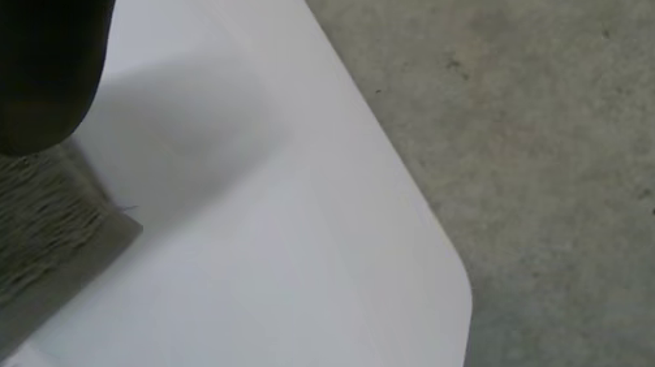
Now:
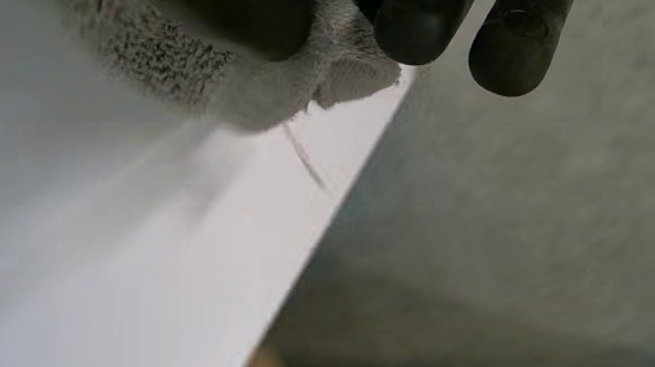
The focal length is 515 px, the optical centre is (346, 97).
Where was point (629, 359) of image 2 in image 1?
out of view
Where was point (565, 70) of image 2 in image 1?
[629, 281]
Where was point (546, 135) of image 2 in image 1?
[622, 351]
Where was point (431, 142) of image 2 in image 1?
[493, 365]
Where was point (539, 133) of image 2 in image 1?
[614, 349]
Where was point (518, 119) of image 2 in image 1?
[587, 335]
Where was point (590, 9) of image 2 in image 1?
[642, 218]
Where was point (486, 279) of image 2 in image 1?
out of view
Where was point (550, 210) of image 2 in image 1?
out of view
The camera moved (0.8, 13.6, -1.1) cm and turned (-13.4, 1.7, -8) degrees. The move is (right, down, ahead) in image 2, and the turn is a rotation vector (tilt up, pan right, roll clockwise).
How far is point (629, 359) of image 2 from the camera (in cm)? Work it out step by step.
In image 1: out of view, so can't triangulate
Depth ~ 76.8 cm
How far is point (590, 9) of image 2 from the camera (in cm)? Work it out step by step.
In image 1: (642, 218)
Lens distortion: small
Without the rotation = (642, 218) rotated by (13.4, -1.7, 8) degrees = (602, 132)
Disparity in y = 132 - 9 = 123 px
Pixels from centre = 132 - 97 = 35 px
Depth = (focal length * move down - pixels from centre * move ahead) / disparity = (515 * 13.6 - 35 * (-1.1)) / 123 = (7004 - (-38.5)) / 123 = 7042.5 / 123 = 57.3 cm
